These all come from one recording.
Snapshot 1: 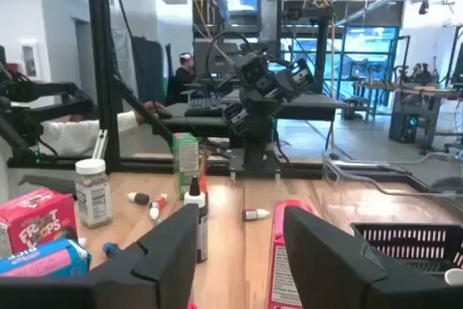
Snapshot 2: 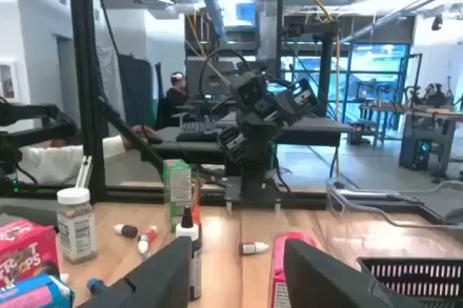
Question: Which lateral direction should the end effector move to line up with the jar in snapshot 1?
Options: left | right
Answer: left

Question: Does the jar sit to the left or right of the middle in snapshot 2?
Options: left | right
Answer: left

